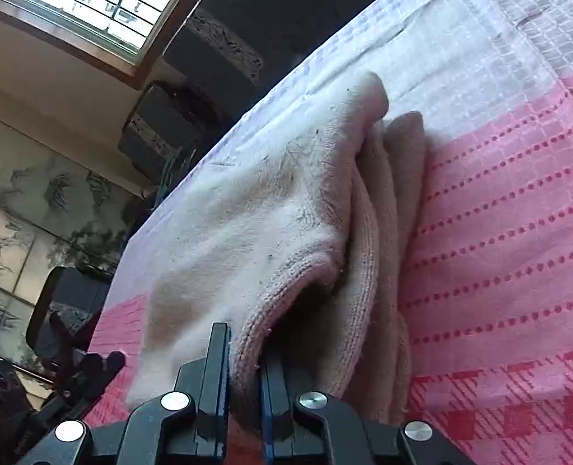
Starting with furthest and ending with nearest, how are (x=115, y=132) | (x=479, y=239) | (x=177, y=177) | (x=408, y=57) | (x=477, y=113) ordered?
1. (x=115, y=132)
2. (x=177, y=177)
3. (x=408, y=57)
4. (x=477, y=113)
5. (x=479, y=239)

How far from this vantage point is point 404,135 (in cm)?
20.1

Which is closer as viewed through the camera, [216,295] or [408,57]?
[216,295]

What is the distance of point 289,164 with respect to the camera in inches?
7.67

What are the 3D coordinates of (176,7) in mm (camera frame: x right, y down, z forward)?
(-450, -1007, 1236)

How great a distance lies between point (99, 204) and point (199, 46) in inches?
51.60

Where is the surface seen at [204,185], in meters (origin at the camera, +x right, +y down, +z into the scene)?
(-0.066, -0.039, 0.273)

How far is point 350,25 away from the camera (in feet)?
1.304

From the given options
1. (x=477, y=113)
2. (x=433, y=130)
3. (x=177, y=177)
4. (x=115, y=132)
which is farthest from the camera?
(x=115, y=132)

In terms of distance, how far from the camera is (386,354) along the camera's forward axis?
138 millimetres

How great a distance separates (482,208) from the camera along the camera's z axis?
0.515 ft

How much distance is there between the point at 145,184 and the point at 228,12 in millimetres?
1444

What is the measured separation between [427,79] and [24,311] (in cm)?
235.2

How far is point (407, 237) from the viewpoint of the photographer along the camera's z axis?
0.608 ft

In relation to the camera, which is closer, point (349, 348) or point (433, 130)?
point (349, 348)

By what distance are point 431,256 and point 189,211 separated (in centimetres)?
18.3

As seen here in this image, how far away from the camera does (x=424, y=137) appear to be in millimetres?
212

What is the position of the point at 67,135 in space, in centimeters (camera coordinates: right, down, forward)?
(-143.5, -67.2, 190.0)

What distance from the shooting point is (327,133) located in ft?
0.567

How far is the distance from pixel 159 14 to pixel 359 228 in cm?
188.3

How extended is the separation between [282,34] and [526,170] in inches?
46.49

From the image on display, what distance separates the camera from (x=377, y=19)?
1.127 feet

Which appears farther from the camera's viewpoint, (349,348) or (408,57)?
(408,57)
